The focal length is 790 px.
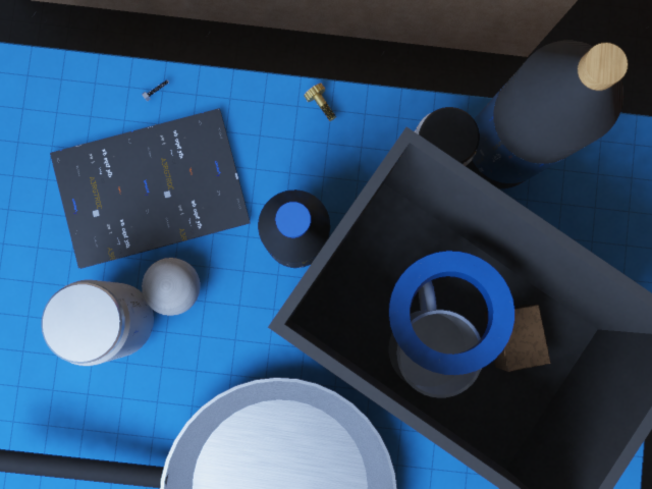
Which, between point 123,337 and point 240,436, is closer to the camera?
point 123,337

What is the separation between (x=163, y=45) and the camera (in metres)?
1.595

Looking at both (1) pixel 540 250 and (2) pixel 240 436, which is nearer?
(1) pixel 540 250

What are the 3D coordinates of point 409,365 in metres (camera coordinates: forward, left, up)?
(0.846, -0.089, -0.130)

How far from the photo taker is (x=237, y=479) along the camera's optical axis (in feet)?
2.741

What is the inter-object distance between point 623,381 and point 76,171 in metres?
0.592

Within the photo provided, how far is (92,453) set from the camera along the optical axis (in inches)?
32.99

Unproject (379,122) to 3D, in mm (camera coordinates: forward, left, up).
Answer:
(873, -59, 135)

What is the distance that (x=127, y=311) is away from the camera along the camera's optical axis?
0.732 metres

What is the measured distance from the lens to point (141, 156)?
0.854 meters

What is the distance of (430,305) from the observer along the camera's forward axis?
0.786m

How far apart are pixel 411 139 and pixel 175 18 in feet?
3.572

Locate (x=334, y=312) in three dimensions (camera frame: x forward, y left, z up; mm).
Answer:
(853, -9, -73)

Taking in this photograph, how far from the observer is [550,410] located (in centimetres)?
83.4

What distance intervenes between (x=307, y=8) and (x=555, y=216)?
791 mm

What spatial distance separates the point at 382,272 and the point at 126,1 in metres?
0.968

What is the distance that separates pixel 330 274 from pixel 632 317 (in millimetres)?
308

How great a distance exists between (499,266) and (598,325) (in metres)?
0.119

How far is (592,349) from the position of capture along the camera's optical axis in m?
0.834

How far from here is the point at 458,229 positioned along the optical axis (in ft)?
2.753
